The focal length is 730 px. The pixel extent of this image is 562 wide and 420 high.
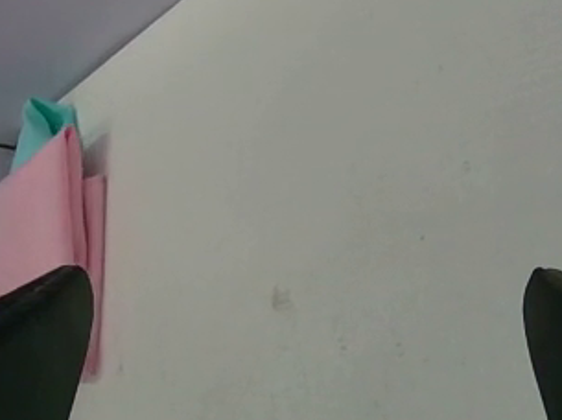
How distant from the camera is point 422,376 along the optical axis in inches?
12.59

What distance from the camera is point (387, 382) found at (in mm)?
335

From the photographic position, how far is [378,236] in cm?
35.5

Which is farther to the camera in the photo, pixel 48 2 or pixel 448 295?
pixel 48 2

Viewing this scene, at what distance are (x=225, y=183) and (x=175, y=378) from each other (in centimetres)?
13.3

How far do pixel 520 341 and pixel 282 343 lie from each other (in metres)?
0.152

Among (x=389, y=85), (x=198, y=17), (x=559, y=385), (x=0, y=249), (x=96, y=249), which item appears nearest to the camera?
(x=559, y=385)

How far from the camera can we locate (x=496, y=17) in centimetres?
31.9

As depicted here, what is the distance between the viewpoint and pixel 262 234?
1.422 ft

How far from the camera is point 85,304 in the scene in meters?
0.151

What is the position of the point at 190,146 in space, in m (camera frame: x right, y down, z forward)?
(-0.064, -0.046, 0.523)

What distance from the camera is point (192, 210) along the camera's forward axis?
505 millimetres

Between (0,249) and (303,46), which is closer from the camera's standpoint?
(303,46)

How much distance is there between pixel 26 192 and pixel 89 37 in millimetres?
149

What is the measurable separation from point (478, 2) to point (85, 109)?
1.533 ft

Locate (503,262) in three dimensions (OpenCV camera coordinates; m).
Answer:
(0.092, 0.021, 0.295)

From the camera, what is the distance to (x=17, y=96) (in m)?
0.756

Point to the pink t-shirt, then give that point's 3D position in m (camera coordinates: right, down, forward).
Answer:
(26,238), at (-0.220, 0.024, 0.638)
